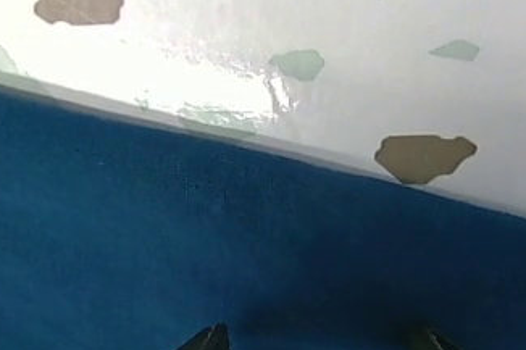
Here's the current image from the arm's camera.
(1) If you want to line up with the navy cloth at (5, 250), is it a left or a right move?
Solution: left
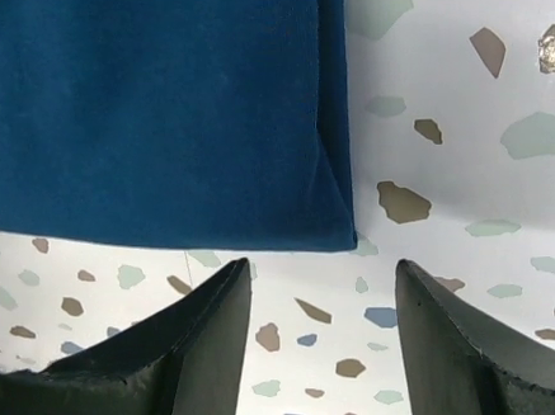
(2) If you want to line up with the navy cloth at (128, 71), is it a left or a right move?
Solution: left
